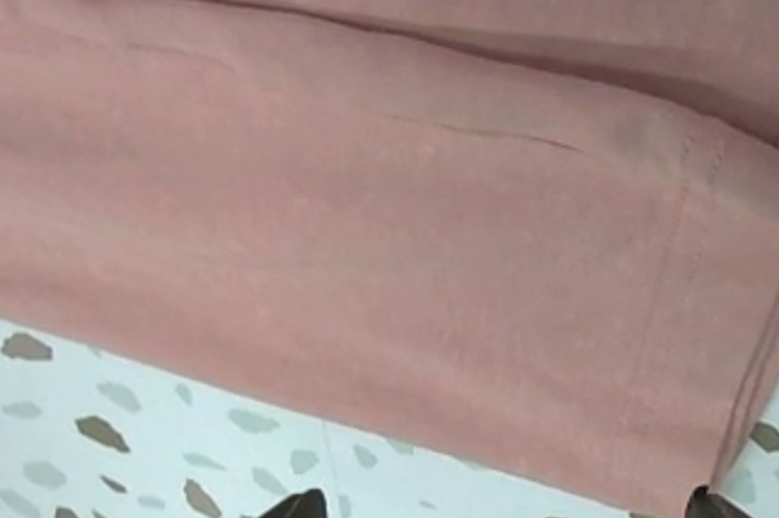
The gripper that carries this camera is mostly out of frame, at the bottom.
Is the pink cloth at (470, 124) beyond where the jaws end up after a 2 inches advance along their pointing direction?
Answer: Yes
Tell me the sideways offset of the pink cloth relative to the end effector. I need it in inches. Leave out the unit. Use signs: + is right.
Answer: -0.3
